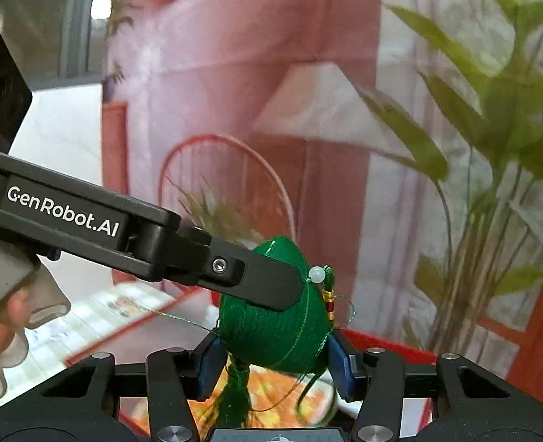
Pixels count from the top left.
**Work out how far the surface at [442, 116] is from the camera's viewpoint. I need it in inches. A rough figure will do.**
16 in

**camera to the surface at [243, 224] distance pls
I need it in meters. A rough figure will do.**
0.66 m

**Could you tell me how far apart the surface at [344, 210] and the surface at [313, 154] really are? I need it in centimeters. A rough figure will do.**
10 cm

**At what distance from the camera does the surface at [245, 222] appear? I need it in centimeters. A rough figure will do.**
66 cm

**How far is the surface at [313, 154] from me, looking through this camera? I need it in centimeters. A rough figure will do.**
54 cm

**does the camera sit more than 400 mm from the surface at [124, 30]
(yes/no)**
yes

